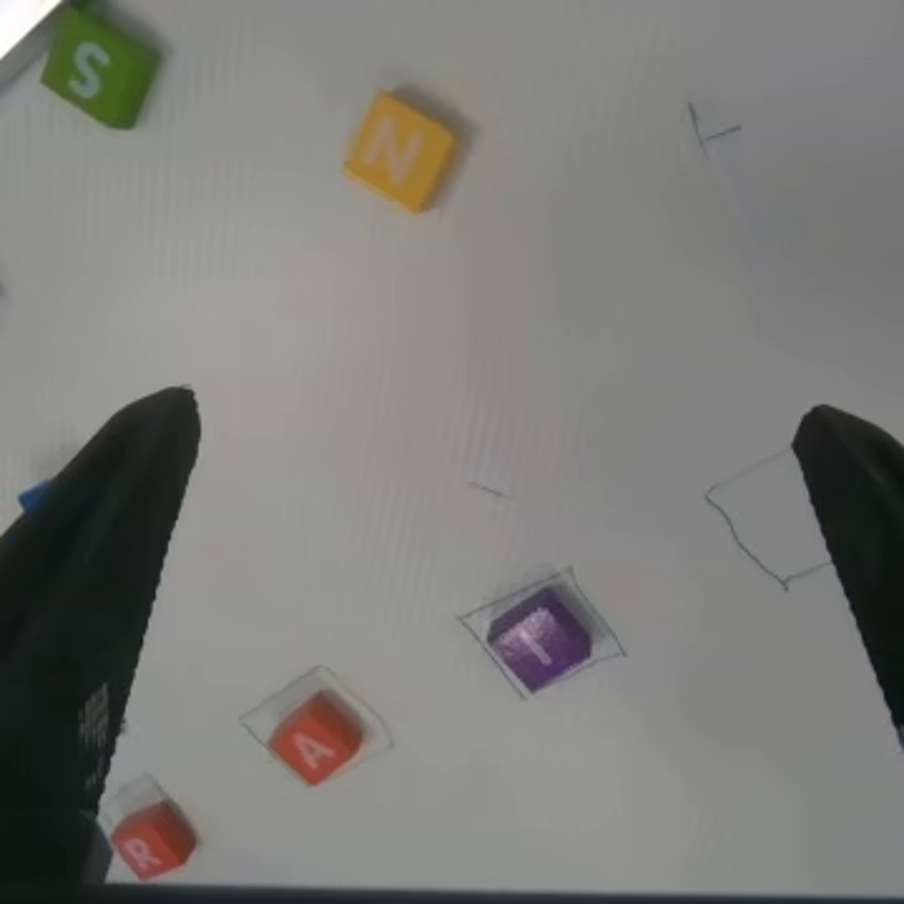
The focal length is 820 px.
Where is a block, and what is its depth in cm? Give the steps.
Pixel: (403, 146)
Opposite edges: (360, 129), (440, 176)
Size in pixels = sqrt((440 - 360)^2 + (176 - 129)^2) = 93 px
True size: about 3.1 cm
Distance = focal length * true size / size in pixels = 820 * 3.1 / 93 = 27.3 cm
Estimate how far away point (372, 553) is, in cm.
33.7
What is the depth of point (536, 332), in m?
0.29
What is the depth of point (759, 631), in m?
0.32
